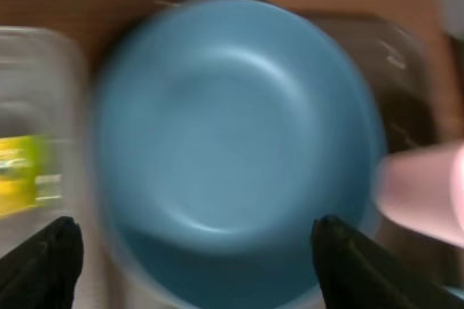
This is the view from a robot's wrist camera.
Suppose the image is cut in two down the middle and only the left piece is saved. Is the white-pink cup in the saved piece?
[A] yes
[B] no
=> B
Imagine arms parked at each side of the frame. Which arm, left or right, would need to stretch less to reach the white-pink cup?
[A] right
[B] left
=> A
